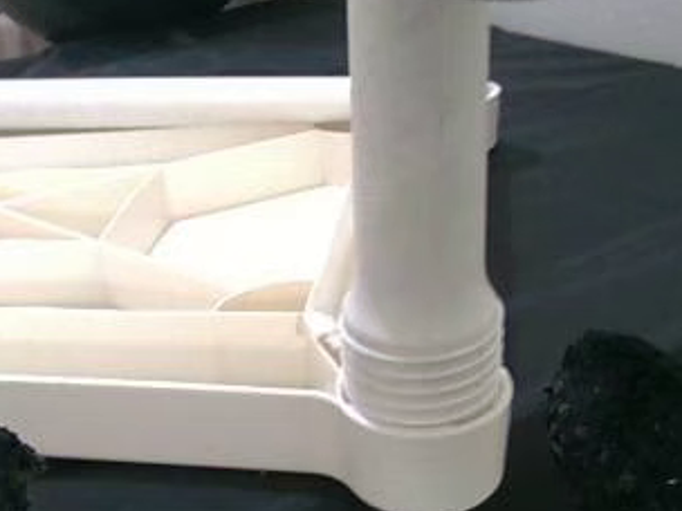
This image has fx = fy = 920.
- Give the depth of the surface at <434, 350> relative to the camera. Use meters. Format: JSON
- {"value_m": 0.238}
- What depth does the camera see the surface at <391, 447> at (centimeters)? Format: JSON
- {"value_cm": 24.9}
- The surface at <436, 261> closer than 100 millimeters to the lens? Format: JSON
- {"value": false}
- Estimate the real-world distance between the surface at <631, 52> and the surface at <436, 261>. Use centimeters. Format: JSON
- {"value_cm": 53.4}
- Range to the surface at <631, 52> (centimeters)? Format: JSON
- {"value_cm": 71.0}
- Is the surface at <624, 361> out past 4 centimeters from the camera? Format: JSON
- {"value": true}
